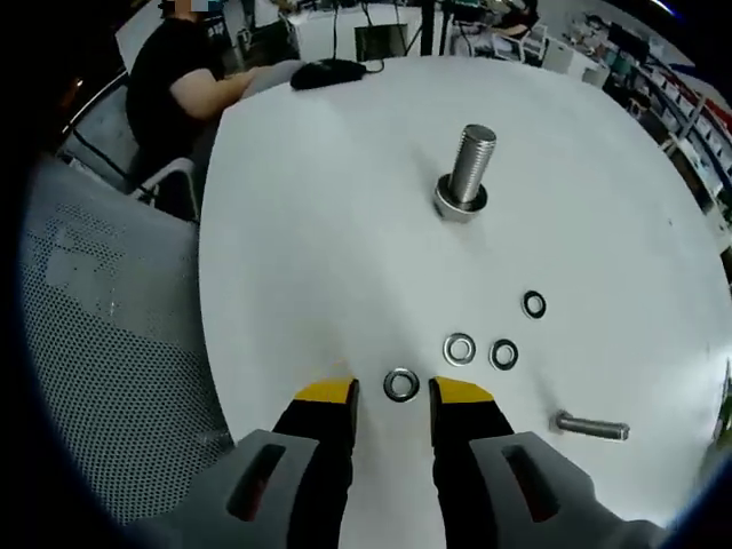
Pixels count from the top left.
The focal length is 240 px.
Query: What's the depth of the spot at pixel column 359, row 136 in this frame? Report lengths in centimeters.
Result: Approximately 20.3 centimeters.
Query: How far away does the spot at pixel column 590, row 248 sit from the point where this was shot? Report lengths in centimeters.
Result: 15.3 centimeters or so.
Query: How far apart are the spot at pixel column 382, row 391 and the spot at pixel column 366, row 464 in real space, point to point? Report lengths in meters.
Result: Around 0.047 meters.
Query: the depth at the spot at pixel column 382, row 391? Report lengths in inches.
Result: 4.8 inches or so.
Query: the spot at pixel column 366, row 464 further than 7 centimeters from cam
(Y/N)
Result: Y.
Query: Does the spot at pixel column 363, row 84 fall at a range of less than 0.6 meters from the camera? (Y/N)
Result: Y.
